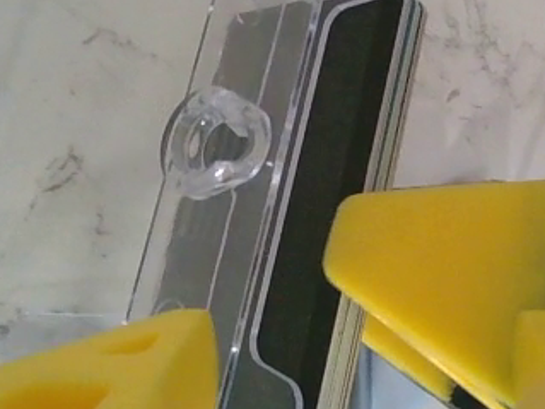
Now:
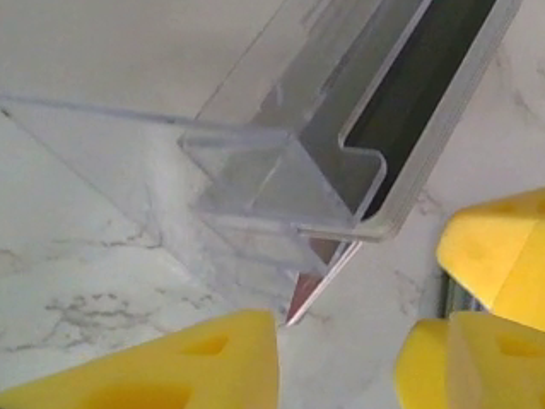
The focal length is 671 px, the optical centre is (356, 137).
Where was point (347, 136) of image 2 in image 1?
moved
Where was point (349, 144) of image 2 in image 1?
moved
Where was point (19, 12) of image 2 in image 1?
out of view
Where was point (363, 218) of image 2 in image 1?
moved
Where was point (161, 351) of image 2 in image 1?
on the gripper
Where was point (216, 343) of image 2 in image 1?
on the gripper
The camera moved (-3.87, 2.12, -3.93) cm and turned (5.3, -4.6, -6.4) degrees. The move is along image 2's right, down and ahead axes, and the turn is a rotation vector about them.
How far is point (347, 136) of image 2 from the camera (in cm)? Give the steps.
Match in image 1: it moved, so can't triangulate
Estimated depth ≈ 12.6 cm
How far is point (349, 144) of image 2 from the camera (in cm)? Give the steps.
Match in image 1: it moved, so can't triangulate
Estimated depth ≈ 12.4 cm
